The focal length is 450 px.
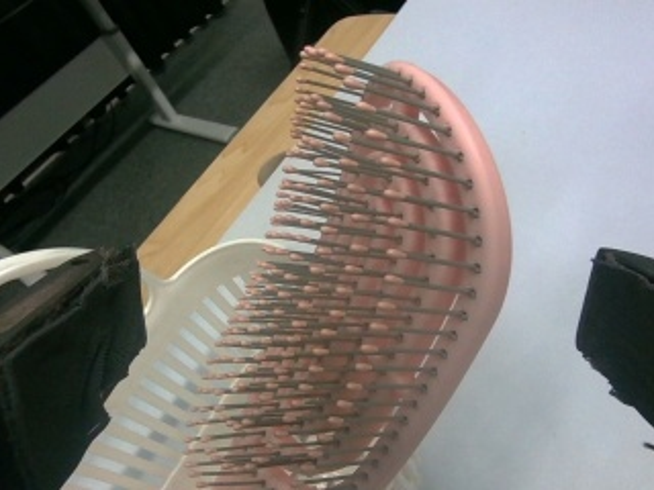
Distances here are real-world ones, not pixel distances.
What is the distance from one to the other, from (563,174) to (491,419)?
0.16 metres

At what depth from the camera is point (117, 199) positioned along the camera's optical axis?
1.56 metres

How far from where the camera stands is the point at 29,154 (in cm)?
139.3

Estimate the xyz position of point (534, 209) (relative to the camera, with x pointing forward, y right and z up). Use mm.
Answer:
(264, 122, 21)

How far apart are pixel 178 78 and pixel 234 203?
1.86 meters

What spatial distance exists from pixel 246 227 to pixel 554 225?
0.676 ft

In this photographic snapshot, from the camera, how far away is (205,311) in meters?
0.19

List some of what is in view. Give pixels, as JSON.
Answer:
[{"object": "pink hairbrush", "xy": [397, 276]}]

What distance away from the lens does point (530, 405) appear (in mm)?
202

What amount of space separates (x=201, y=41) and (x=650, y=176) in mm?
2289

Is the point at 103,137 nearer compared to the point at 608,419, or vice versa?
the point at 608,419

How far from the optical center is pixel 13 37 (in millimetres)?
1392

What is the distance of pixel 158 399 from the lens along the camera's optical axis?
187 millimetres

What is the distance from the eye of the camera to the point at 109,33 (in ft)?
4.68

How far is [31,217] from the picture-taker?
1.67 m

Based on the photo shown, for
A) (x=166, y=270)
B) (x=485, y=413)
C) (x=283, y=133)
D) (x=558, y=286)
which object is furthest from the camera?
(x=283, y=133)

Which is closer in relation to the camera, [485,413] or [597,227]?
[485,413]

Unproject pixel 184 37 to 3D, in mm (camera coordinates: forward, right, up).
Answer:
(2166, -701, 1024)
